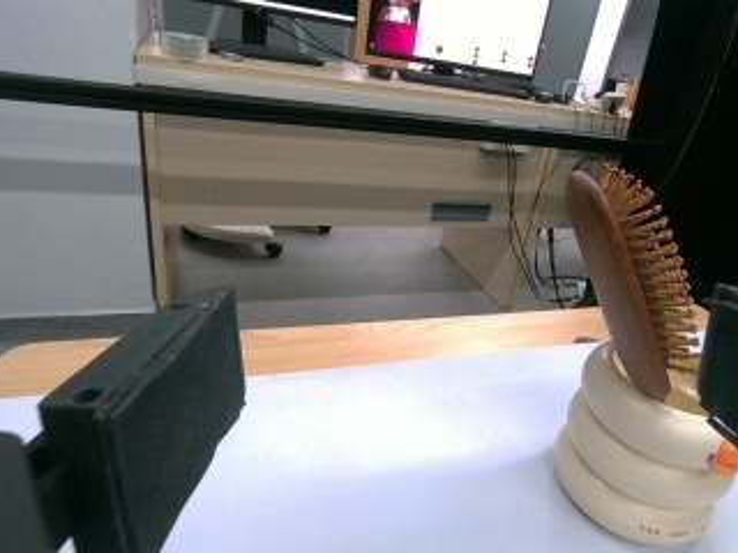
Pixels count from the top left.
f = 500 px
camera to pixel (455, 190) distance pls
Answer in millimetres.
1567 millimetres, roughly.

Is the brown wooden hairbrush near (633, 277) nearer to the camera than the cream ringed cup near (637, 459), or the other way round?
The brown wooden hairbrush is in front.

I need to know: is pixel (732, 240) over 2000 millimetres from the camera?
no

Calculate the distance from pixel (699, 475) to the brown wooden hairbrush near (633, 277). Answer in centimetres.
Best guess: 13.1 centimetres.

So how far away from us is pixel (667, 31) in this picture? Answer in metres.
Maybe 1.202 metres.

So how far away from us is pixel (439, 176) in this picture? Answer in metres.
About 1.526 metres from the camera.

